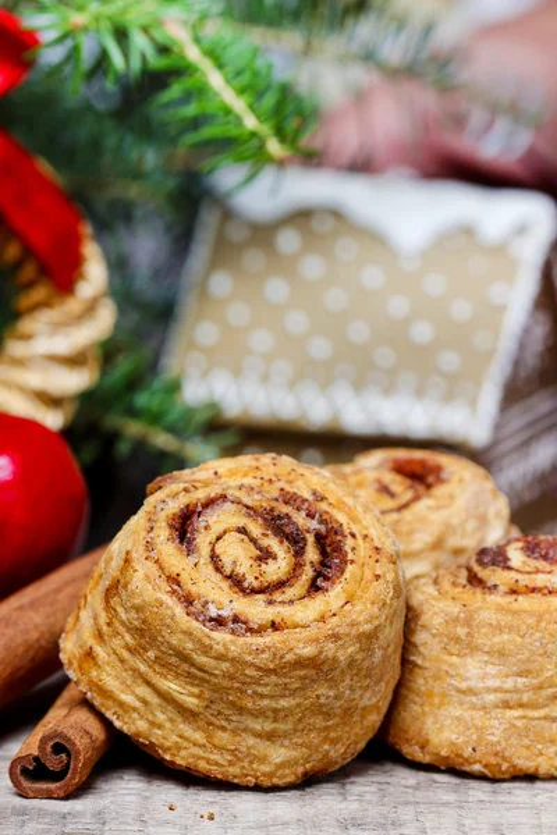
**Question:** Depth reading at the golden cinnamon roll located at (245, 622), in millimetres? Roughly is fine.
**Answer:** 267

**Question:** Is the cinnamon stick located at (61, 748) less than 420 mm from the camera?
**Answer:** Yes

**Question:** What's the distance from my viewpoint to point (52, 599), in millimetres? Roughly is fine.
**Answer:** 310

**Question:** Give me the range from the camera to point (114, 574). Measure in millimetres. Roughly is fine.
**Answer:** 276

